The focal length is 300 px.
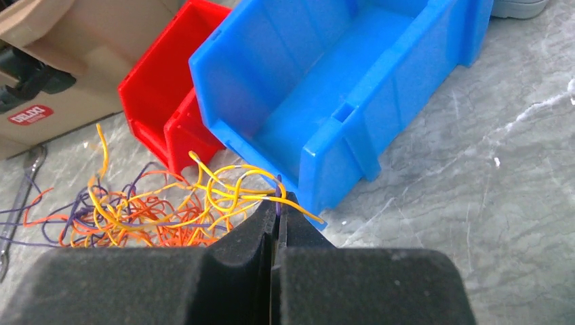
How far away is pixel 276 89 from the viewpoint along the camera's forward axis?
313 millimetres

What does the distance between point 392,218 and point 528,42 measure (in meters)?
0.194

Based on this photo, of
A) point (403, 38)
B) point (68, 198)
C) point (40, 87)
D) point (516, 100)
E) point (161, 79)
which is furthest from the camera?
point (68, 198)

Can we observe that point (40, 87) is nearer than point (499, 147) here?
No

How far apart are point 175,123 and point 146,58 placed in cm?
11.8

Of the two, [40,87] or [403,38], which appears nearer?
[403,38]

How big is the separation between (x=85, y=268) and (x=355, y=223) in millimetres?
238

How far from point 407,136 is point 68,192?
471mm

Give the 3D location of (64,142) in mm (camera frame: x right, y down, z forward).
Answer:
(-381, -31, 487)

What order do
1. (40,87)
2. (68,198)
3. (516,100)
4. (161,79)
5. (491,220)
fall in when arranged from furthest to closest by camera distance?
(68,198), (161,79), (40,87), (516,100), (491,220)

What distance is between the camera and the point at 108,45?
32.8cm

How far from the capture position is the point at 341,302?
1.16 inches

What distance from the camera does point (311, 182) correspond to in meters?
0.180

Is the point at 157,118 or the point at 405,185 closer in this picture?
the point at 405,185

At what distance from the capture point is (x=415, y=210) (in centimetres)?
23.8

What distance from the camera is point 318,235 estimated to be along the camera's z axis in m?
0.088

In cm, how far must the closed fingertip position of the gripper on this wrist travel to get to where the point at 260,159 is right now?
10.3

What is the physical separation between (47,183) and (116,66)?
25.9cm

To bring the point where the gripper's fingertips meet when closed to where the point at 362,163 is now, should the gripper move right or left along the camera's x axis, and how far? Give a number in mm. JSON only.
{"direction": "right", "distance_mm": 57}

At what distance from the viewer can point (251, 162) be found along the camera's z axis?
255 millimetres

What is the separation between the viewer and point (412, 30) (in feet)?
0.555

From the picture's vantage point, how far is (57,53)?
309mm

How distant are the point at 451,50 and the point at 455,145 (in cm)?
7.7

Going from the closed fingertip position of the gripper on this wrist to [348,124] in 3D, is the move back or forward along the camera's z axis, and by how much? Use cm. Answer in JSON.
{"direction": "forward", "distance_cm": 1.9}

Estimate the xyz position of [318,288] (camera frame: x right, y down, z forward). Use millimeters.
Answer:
(3, 13, 30)

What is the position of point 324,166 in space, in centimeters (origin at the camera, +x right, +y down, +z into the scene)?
(1.9, 0.3, 17.7)

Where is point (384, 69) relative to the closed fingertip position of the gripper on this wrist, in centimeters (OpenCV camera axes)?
(5.8, -7.1, 1.8)
